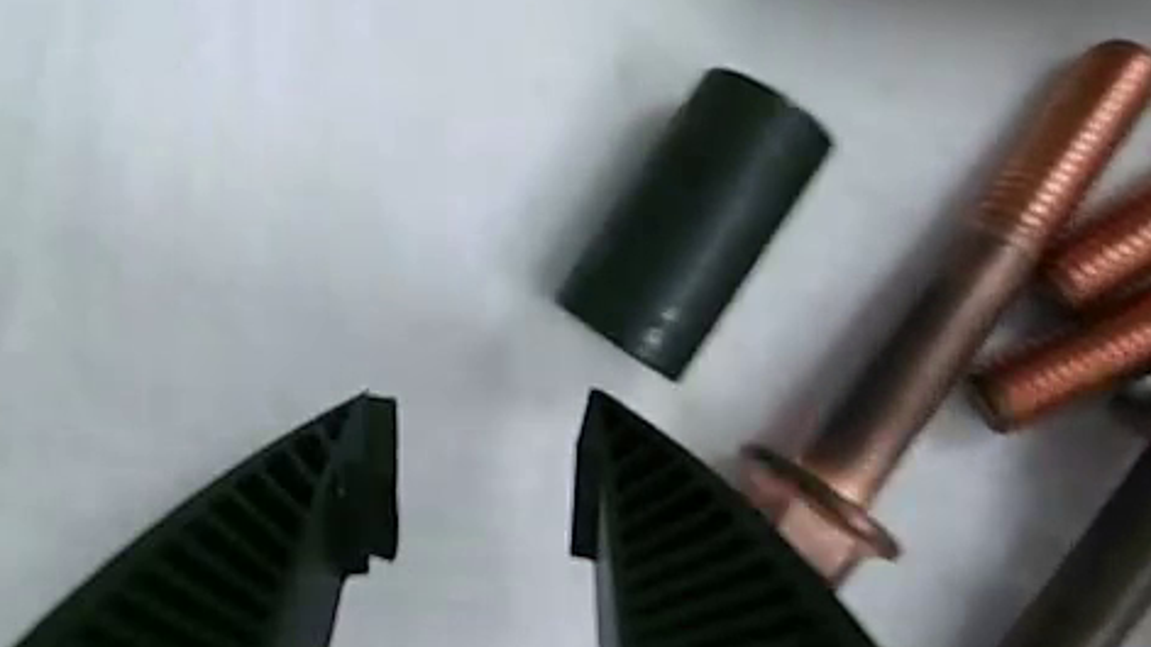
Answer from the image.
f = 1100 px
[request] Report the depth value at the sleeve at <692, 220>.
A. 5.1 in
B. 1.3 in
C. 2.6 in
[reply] A
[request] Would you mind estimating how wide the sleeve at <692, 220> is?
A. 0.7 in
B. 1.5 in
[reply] A
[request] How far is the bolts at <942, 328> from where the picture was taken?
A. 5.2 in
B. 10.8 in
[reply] A
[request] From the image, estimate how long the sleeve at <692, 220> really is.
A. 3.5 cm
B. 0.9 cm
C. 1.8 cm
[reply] A
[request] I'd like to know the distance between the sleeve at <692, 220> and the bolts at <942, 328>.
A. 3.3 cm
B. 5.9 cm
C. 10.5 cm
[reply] A
